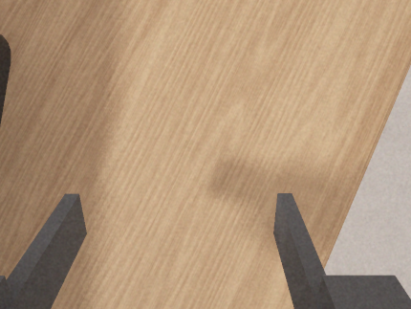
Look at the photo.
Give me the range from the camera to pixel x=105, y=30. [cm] 16.9 centimeters.
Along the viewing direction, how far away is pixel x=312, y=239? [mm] 142 millimeters.
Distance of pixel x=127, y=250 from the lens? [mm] 153 millimeters.
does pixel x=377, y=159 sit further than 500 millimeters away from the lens Yep.
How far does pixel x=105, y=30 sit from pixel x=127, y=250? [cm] 11.0 centimeters.
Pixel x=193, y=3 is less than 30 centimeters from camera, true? Yep.
